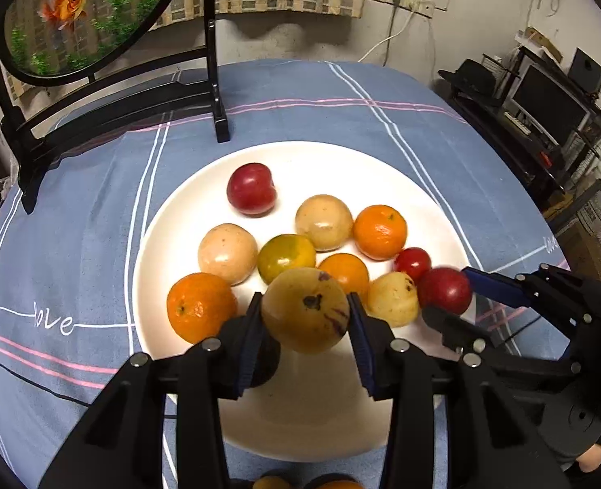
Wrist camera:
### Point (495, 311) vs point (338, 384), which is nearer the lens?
point (338, 384)

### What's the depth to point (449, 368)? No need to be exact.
3 inches

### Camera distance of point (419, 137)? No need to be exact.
11 inches

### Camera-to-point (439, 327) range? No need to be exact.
5 inches

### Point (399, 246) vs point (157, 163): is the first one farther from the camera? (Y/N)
N

